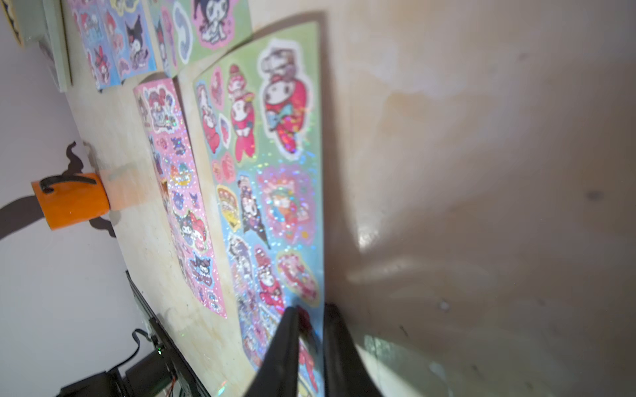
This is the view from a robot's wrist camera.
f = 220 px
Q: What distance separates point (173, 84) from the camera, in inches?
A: 5.1 in
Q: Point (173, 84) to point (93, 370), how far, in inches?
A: 33.3 in
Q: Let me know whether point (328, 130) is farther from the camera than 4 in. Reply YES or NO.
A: NO
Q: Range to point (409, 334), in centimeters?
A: 7.3 cm
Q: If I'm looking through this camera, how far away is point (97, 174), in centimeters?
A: 44.4 cm
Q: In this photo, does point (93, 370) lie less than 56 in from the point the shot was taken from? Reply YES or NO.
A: YES
